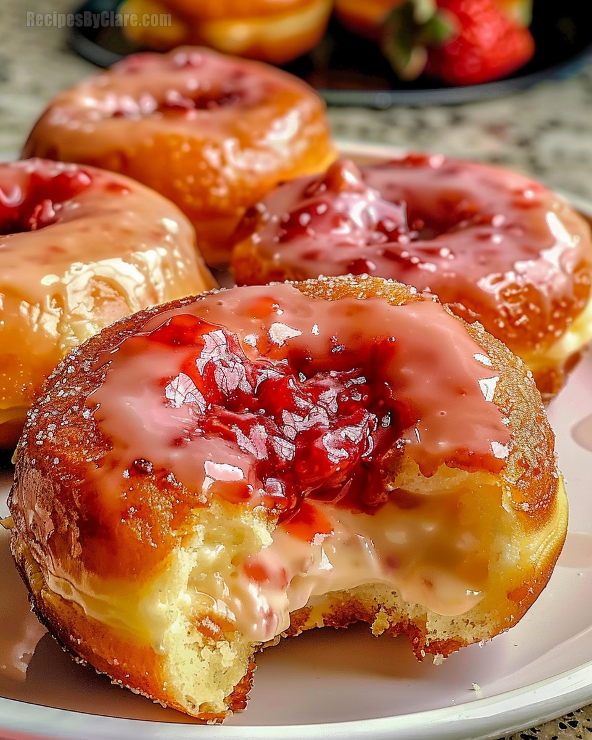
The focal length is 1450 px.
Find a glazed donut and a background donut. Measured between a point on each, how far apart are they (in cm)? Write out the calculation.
Glazed donut: pixel (280, 485), depth: about 25.1 cm
Background donut: pixel (191, 133), depth: about 37.8 cm
Gap in the image plane: about 8.5 cm
Depth gap = 37.8 - 25.1 = 12.7 cm
Straight-line distance = sqrt(gap in the image plane^2 + depth gap^2) = sqrt(8.5^2 + 12.7^2) = 15.3 cm
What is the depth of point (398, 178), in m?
0.358
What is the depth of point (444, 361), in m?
0.262
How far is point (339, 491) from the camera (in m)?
0.259
